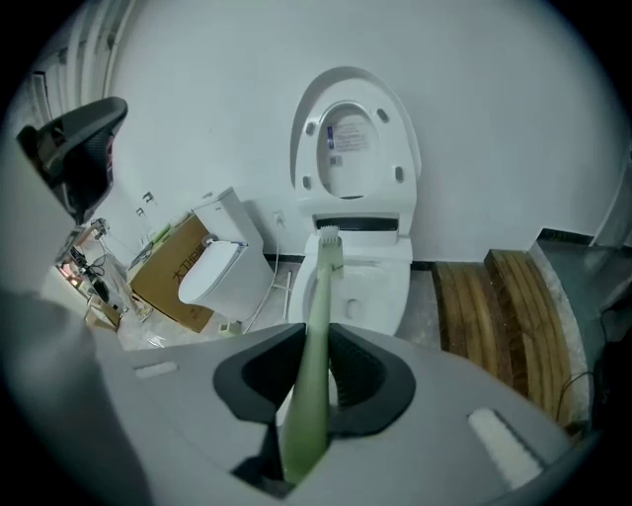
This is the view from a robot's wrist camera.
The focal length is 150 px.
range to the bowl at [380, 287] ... 56 centimeters
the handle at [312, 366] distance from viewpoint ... 9 centimeters
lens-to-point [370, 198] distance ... 43 centimeters
